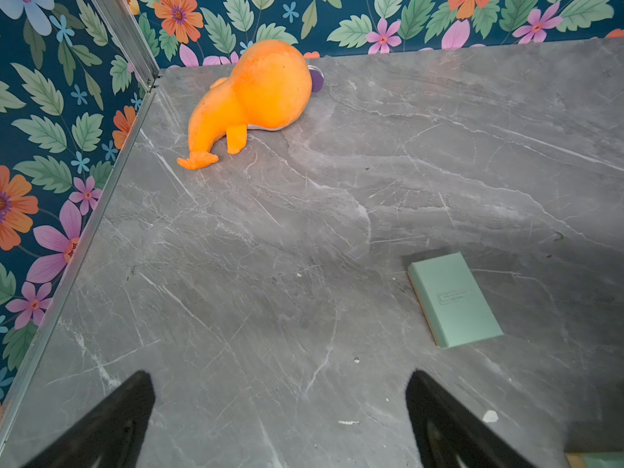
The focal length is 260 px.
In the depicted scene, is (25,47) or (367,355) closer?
(367,355)

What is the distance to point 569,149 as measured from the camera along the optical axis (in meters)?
0.381

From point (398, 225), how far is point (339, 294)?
11.2 centimetres

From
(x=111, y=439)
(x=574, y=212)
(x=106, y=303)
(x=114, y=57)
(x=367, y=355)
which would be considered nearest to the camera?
(x=111, y=439)

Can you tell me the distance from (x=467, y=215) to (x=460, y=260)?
75mm

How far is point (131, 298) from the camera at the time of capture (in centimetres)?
30.3

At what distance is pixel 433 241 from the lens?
1.080 feet

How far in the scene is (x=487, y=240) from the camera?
0.328 m

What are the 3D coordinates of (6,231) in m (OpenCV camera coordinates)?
(-0.389, -0.003, 0.293)

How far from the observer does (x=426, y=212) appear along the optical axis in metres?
0.346

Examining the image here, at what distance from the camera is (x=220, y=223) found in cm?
34.6

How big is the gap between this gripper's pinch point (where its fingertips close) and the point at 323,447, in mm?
199

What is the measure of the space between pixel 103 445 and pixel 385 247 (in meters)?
0.302

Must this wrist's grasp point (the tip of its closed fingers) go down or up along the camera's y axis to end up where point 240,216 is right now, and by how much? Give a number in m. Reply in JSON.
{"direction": "up", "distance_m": 0.073}

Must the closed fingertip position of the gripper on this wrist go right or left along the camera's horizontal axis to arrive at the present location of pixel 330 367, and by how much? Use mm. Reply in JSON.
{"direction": "right", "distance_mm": 28}

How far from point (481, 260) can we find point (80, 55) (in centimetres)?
64.2

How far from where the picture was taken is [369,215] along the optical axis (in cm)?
34.5

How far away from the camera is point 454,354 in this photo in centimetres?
27.7

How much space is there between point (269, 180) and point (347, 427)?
28.7cm

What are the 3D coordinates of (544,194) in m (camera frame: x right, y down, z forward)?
(0.278, -0.045, 0.352)

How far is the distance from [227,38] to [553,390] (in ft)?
2.129

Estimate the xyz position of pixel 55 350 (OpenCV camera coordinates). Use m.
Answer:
(-0.302, 0.129, 0.277)

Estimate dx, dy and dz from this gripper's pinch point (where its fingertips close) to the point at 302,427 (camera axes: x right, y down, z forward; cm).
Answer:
(0.0, 12.1, 15.4)

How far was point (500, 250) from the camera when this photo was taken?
32.3 cm

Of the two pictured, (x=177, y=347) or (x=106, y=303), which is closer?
(x=177, y=347)

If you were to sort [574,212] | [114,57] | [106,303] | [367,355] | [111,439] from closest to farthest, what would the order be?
[111,439]
[367,355]
[106,303]
[574,212]
[114,57]
